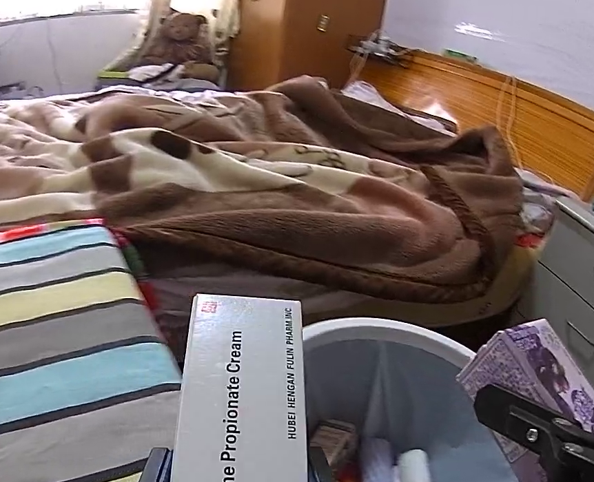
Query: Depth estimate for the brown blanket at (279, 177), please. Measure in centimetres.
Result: approximately 75.9 centimeters
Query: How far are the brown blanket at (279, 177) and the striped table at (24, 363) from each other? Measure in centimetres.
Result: approximately 57.6 centimeters
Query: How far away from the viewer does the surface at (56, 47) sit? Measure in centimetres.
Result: approximately 210.3 centimeters
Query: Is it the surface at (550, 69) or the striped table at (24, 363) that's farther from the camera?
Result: the surface at (550, 69)
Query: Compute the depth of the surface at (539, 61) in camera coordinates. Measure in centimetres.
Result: approximately 127.8 centimeters
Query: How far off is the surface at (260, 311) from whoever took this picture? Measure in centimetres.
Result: approximately 13.1 centimeters
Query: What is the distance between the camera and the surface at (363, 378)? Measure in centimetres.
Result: approximately 35.6 centimeters
